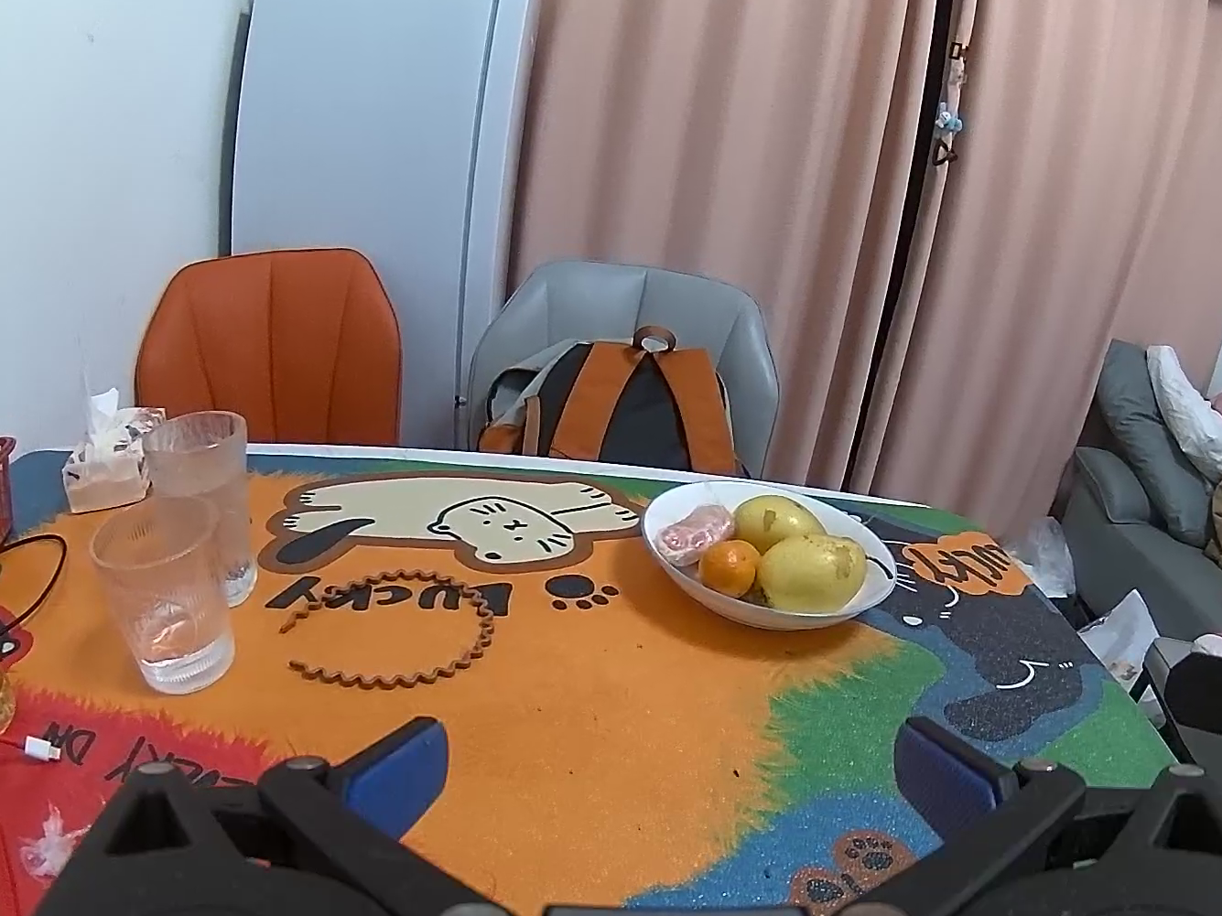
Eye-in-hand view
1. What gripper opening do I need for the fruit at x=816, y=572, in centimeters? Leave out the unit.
5.3
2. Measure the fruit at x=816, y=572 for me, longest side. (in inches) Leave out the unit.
3.0
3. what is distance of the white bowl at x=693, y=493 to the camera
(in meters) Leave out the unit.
0.589
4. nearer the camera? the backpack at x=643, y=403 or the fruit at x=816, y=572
fruit
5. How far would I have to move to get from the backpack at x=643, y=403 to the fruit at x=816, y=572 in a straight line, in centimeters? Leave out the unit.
55.2
